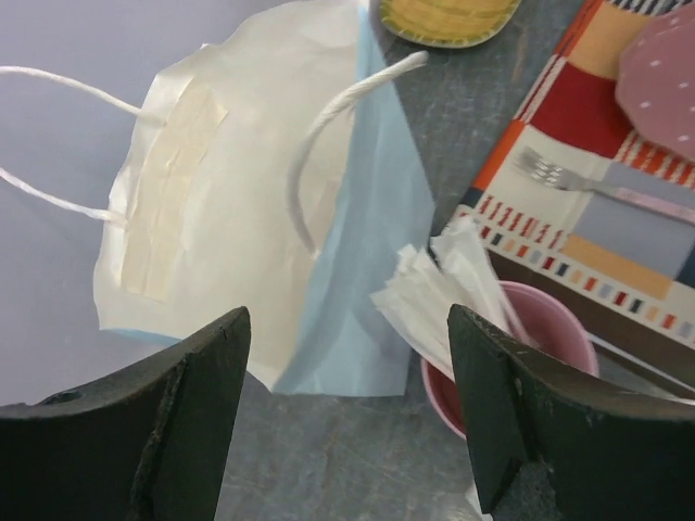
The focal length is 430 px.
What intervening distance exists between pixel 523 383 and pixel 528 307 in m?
0.23

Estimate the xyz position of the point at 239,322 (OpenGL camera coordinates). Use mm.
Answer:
(-36, -19, -134)

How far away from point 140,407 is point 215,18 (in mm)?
402

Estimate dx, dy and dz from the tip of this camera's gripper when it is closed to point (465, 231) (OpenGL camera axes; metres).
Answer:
(0.064, 0.036, -0.087)

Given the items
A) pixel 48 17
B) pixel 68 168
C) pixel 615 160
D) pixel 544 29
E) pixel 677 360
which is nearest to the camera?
pixel 48 17

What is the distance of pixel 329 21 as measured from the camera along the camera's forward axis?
24.9cm

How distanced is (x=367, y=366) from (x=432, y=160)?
29.0cm

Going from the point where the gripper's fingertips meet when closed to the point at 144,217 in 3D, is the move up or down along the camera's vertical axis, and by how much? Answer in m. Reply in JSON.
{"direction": "up", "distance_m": 0.046}

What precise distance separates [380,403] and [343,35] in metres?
0.33

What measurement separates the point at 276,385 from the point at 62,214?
11.28 inches

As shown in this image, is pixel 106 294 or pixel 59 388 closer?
pixel 106 294

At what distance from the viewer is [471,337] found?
0.402 ft

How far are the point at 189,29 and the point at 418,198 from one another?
0.25 meters

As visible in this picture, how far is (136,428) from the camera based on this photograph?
0.07 m

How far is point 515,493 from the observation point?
9.0 cm

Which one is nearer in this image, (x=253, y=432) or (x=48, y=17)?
(x=48, y=17)

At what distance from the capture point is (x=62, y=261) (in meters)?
0.37

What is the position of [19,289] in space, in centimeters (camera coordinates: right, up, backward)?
(-28.0, -2.2, -35.2)

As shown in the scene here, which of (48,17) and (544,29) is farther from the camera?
(544,29)

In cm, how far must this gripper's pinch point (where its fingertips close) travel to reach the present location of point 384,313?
9.4

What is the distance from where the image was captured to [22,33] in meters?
0.28

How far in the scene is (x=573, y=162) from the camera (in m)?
0.45

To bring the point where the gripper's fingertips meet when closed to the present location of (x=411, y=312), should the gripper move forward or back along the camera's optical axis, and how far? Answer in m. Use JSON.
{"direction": "forward", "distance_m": 0.091}

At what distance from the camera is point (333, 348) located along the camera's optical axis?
0.25m

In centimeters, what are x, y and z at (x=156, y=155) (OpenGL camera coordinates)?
(-12.2, 6.6, -26.3)

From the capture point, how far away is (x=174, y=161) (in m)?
0.27

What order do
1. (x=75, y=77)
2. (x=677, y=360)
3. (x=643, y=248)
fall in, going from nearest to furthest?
(x=75, y=77) → (x=677, y=360) → (x=643, y=248)
